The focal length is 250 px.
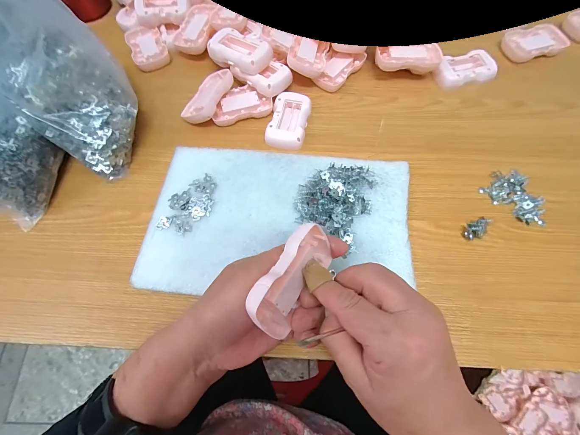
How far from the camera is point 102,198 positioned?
13.16 inches

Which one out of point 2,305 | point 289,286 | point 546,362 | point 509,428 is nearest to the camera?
point 289,286

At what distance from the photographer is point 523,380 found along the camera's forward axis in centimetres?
69.1

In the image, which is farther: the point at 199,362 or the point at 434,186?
the point at 434,186

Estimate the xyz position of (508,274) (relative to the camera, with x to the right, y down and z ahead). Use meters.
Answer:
(0.244, 0.063, 0.285)

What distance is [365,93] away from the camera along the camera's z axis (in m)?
0.386

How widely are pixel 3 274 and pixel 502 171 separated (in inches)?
24.73

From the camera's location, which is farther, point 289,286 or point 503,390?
point 503,390

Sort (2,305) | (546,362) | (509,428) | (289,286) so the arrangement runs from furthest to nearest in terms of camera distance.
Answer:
1. (509,428)
2. (2,305)
3. (546,362)
4. (289,286)

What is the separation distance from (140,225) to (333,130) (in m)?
0.284

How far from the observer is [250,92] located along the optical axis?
37.4 centimetres

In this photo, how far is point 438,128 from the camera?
35.3 centimetres

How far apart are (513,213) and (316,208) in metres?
0.239

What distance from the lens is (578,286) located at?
0.911ft

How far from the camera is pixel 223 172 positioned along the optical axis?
328 mm

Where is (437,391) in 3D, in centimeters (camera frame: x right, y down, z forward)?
(8.7, 10.2, 15.0)

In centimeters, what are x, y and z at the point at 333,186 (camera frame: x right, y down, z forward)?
(5.0, -3.5, 29.1)

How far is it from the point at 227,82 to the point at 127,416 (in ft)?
1.254

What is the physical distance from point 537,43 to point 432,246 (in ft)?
1.277

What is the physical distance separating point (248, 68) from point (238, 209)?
200 millimetres

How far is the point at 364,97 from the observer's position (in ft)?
1.256

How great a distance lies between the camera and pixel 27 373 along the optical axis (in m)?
1.024
